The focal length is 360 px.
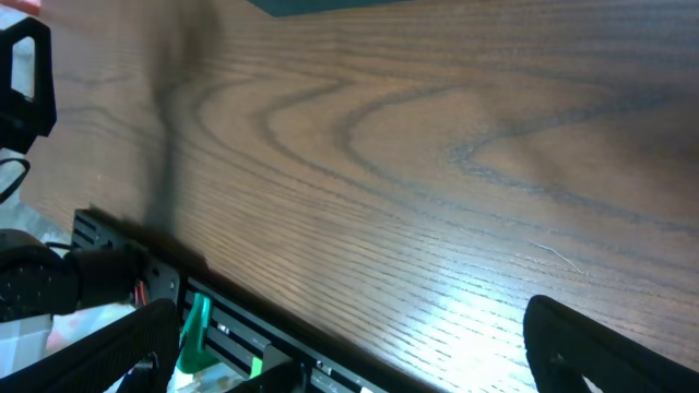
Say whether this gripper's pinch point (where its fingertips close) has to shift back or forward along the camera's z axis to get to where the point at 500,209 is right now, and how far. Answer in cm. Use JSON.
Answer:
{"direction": "forward", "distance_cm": 12.1}

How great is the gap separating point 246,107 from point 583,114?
0.916 ft

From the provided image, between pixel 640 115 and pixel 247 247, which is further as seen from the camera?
pixel 247 247

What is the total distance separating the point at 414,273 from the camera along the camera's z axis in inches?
9.69

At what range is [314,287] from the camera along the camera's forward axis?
29.5 centimetres

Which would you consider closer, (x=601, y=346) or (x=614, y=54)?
(x=601, y=346)

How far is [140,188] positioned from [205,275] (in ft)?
0.573

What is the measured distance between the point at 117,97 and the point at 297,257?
0.399m

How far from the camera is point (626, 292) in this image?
181mm

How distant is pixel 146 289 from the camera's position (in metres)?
0.390

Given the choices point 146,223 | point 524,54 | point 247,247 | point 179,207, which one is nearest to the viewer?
point 524,54

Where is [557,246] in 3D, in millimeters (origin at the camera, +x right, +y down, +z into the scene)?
(119, 29, 199)

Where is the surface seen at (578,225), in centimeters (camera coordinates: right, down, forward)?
(12.8, 1.7, 19.4)

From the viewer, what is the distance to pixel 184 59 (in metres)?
0.411

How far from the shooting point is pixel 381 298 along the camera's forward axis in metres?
0.260

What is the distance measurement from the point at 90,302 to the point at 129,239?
87 millimetres

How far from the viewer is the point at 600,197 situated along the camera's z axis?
7.41 inches

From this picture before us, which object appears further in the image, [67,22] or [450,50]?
[67,22]

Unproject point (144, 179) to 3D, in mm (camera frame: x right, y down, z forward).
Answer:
(-259, -19, 453)

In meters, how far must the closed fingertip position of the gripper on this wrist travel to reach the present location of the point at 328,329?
0.205

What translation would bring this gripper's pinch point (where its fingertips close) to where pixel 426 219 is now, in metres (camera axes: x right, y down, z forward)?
(0.055, -0.018, 0.147)

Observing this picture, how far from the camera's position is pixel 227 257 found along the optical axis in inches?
14.06

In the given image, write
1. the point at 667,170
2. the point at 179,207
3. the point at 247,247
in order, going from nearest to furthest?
the point at 667,170, the point at 247,247, the point at 179,207

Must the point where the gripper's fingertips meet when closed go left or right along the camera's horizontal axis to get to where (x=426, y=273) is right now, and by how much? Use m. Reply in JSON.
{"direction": "right", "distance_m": 0.055}

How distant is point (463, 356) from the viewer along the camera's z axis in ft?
0.739

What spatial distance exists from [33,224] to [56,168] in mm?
271

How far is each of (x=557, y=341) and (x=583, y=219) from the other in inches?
5.63
